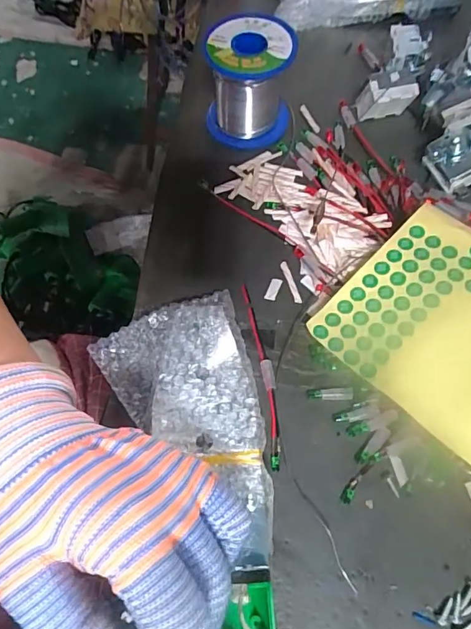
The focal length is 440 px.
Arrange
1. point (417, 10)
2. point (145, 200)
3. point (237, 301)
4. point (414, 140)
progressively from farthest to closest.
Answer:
point (145, 200)
point (417, 10)
point (414, 140)
point (237, 301)

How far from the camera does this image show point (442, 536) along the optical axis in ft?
0.801

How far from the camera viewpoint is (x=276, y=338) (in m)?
0.293

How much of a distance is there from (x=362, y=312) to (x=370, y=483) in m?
0.102

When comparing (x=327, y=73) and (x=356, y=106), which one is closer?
(x=356, y=106)

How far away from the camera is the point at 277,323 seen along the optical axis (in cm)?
29.9

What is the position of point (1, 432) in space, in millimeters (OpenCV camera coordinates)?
(-95, 48, 172)

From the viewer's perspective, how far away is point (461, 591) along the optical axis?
231 mm

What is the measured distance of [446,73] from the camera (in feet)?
1.144

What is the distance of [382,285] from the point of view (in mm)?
289

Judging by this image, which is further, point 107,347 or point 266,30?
point 266,30

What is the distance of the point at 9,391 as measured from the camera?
0.184 metres

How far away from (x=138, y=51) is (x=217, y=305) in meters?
1.705

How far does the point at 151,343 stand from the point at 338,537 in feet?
0.516

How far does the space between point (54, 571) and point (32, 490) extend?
2.9cm

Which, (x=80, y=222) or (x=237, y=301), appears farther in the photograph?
(x=80, y=222)

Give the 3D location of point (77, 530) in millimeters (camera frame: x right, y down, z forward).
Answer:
(-55, 75, 146)

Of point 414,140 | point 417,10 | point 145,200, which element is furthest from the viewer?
point 145,200

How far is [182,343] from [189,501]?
0.367ft

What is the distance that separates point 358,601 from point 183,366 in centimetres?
15.7

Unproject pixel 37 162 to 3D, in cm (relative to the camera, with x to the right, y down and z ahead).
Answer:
(-62.9, -47.5, 140.8)

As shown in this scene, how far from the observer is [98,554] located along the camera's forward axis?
143 millimetres

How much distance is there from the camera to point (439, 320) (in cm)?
27.4
